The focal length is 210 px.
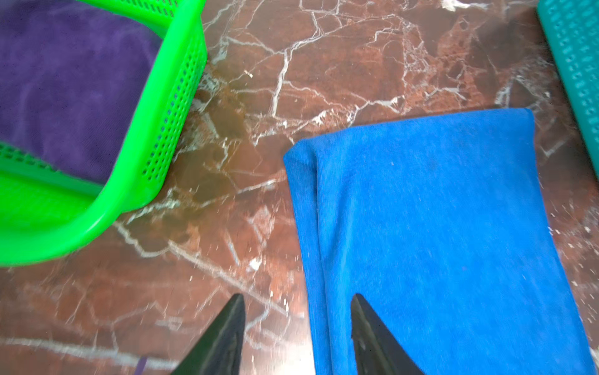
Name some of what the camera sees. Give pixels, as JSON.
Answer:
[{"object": "green basket", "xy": [168, 107]}]

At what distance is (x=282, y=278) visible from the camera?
0.723 feet

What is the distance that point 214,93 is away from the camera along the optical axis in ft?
0.803

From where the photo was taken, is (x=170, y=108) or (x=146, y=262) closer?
(x=170, y=108)

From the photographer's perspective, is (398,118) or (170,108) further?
(398,118)

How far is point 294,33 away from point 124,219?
277mm

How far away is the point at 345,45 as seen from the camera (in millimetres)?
263

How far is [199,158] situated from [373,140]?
0.197 metres

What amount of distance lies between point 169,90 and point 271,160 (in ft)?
0.375

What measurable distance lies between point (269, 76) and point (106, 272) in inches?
10.29

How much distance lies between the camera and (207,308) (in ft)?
0.694

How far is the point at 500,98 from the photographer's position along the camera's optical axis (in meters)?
0.265

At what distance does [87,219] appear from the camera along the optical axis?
4.96 inches

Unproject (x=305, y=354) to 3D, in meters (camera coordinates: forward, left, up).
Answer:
(0.211, -0.007, -0.157)

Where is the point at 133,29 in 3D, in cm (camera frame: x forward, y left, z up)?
(20.6, 16.1, 14.3)

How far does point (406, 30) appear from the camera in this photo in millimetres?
270

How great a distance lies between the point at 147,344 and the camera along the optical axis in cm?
20.4

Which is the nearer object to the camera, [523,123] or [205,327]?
[205,327]
